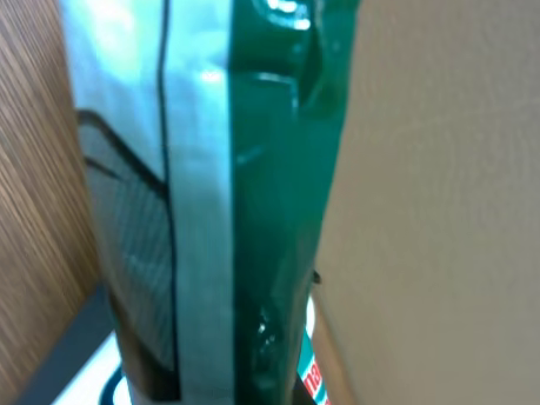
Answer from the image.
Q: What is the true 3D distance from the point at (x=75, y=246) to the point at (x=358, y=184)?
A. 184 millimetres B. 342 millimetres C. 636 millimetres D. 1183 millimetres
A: A
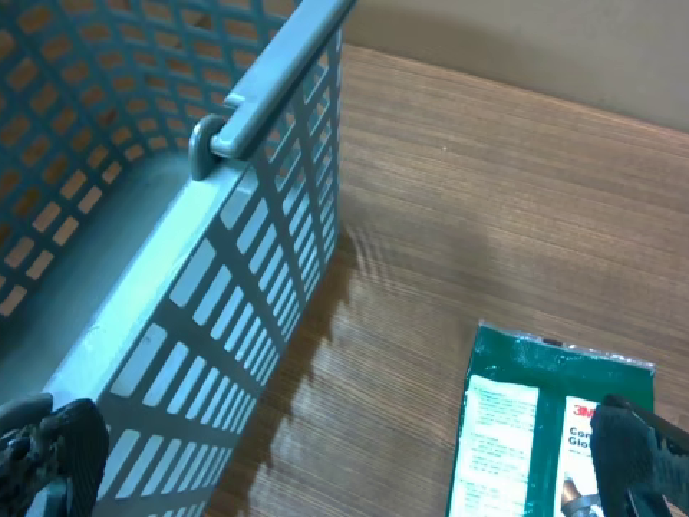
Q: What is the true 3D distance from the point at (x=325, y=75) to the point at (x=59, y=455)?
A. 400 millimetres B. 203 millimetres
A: B
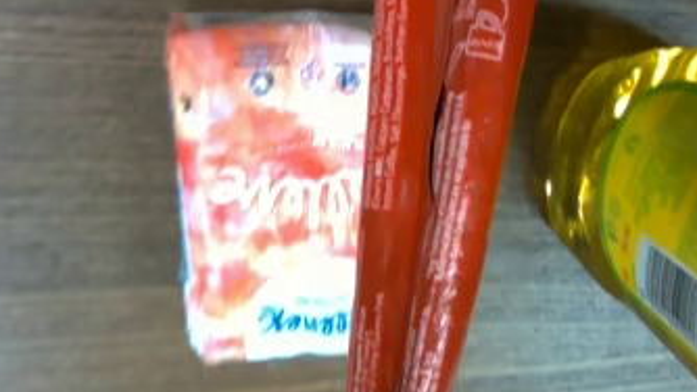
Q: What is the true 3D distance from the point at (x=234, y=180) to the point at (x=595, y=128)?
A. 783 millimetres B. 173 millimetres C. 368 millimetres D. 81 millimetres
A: D
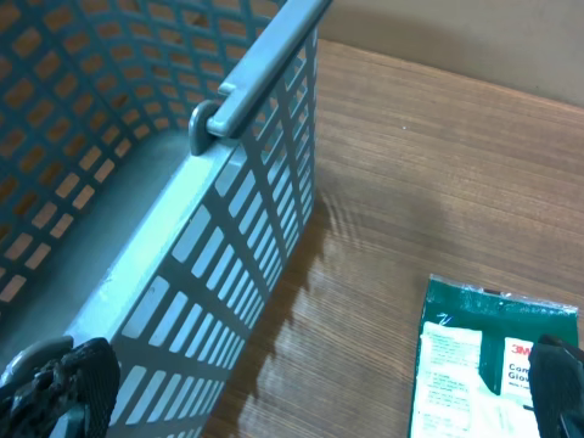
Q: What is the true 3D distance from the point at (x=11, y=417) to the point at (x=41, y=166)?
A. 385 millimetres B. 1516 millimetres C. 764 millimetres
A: A
